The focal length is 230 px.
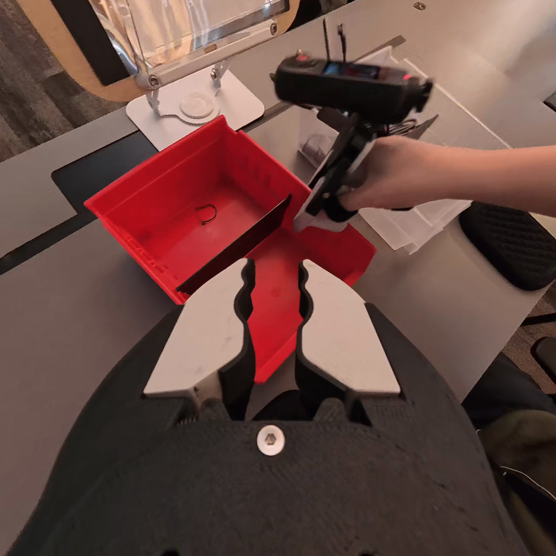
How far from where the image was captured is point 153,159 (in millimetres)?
292

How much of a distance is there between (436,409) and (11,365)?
18.37 inches

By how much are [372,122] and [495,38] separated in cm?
87.6

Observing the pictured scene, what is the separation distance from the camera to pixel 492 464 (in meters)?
0.349

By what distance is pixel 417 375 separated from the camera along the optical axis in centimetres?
6.7

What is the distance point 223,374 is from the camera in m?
0.067

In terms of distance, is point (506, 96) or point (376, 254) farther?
point (506, 96)

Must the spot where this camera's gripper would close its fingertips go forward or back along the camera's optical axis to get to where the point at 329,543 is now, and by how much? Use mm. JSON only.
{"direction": "back", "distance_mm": 106}

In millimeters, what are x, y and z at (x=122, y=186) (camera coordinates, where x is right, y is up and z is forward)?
(-190, 112, 284)

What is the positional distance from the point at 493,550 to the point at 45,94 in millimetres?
2139

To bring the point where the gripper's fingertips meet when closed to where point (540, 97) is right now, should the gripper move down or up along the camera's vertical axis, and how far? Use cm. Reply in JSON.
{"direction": "up", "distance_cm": 45.2}

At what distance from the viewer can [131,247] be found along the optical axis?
0.274 metres

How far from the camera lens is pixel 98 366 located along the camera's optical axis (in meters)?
0.313

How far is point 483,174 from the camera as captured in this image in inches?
7.61

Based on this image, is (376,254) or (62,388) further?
(376,254)

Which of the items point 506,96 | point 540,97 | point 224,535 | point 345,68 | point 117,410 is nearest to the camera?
point 224,535

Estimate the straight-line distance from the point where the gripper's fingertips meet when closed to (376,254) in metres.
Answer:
0.310

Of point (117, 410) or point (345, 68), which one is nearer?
point (117, 410)

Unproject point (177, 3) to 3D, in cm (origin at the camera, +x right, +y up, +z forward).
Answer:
(-11.5, 31.4, 26.6)

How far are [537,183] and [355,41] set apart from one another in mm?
615

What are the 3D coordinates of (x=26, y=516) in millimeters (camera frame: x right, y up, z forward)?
(-285, -271, 264)

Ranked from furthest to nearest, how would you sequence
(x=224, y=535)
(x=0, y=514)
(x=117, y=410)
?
1. (x=0, y=514)
2. (x=117, y=410)
3. (x=224, y=535)

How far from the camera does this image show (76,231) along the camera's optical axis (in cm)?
36.3

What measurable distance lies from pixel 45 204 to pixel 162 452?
49.7 centimetres

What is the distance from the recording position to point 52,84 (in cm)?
133.2

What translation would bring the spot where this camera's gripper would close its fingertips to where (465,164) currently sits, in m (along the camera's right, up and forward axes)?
(0.158, 0.086, 0.052)

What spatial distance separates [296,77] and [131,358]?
0.237 meters
